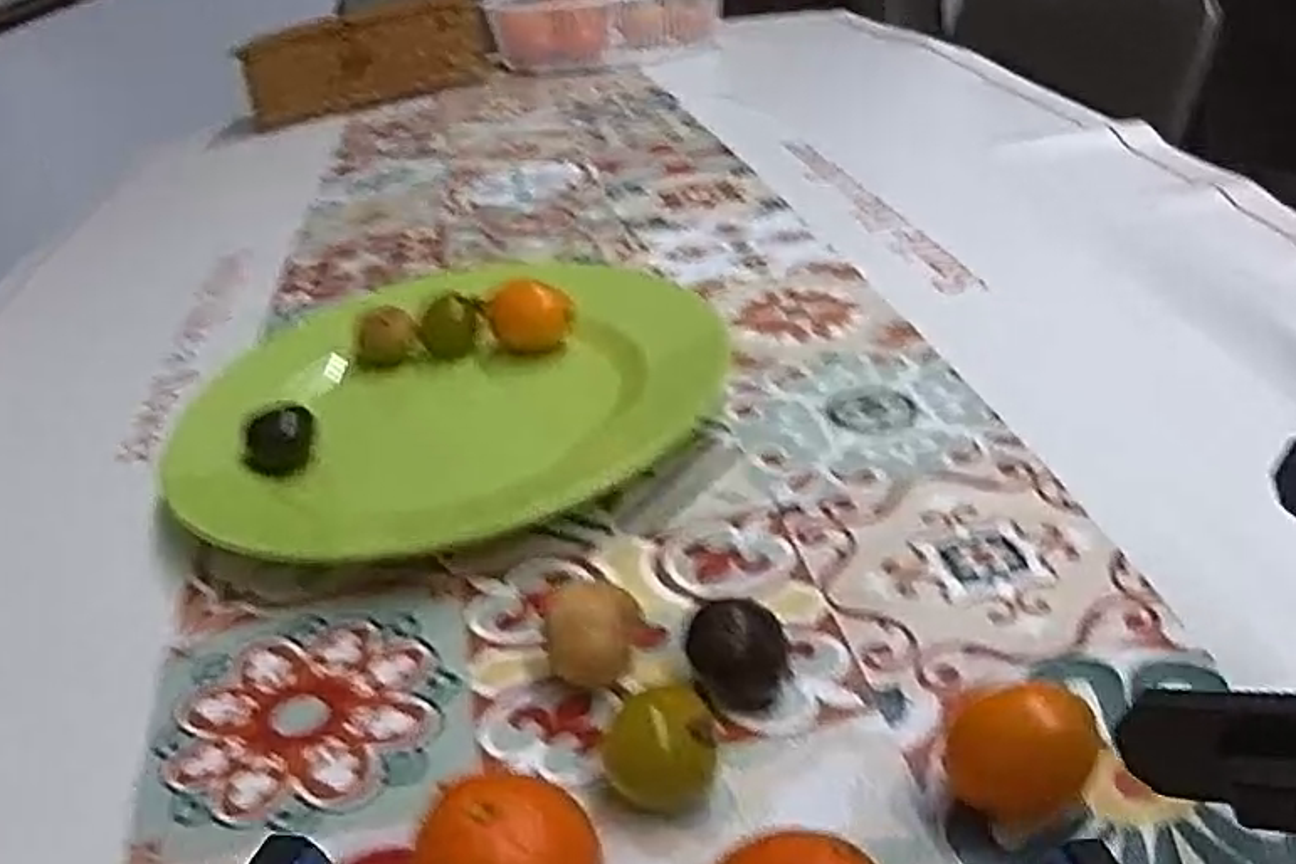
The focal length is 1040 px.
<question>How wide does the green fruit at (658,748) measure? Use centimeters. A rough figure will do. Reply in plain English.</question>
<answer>The width across the green fruit at (658,748) works out to 3 cm.</answer>
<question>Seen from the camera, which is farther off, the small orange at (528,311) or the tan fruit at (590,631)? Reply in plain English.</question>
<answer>Depth comparison of the small orange at (528,311) and the tan fruit at (590,631): the farther is the small orange.</answer>
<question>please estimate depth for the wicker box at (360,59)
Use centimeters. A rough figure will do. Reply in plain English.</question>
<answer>Measured from the camera, the wicker box at (360,59) is 93 cm away.</answer>
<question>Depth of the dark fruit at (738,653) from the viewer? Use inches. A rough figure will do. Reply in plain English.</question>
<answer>The distance between the lens and the dark fruit at (738,653) is 10 in.</answer>
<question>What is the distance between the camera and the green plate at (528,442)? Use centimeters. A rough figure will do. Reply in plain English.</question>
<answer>Looking through the camera, the green plate at (528,442) is about 36 cm away.</answer>
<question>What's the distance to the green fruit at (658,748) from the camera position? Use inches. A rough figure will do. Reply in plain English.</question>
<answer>Seen from the camera, the green fruit at (658,748) lies at a depth of 9 in.</answer>
